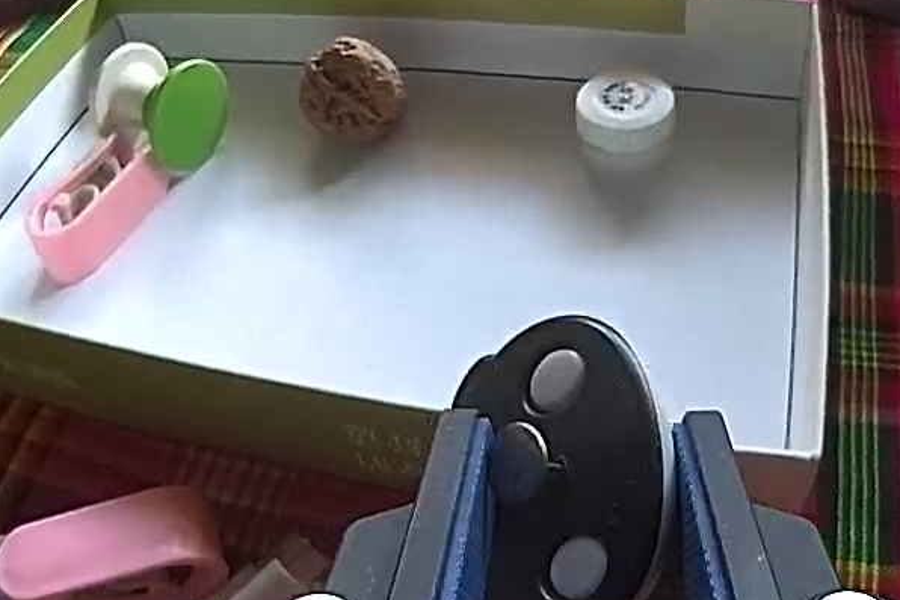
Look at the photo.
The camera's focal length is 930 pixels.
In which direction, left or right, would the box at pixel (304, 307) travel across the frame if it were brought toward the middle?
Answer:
Right
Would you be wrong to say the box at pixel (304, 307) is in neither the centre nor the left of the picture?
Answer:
Yes
